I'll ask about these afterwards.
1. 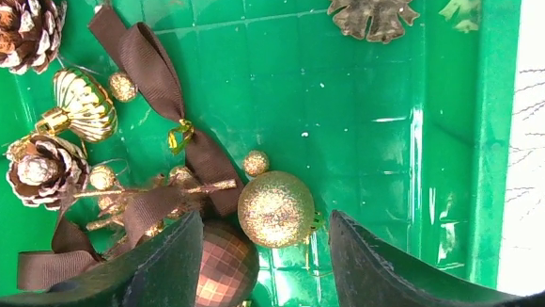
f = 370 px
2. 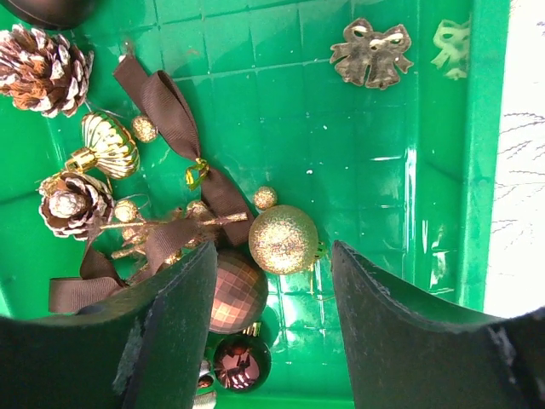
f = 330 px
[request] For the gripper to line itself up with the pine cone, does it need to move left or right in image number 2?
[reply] left
